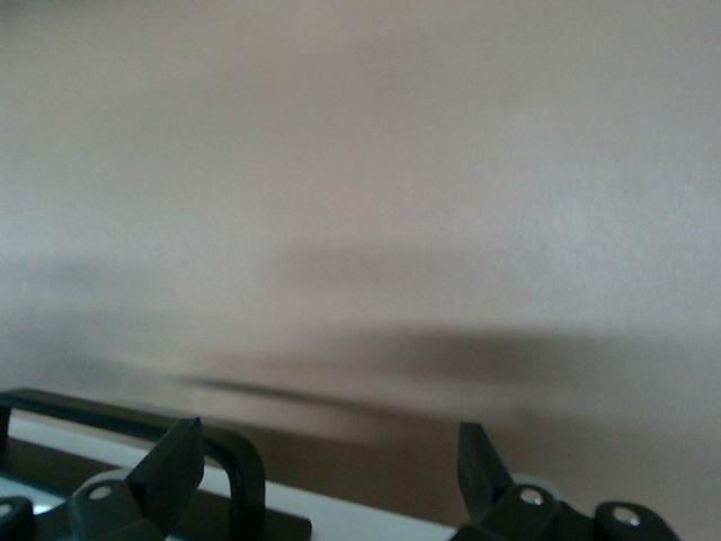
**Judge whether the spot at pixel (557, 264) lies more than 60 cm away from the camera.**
No

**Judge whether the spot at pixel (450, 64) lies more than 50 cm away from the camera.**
No

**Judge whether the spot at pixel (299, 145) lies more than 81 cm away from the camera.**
No

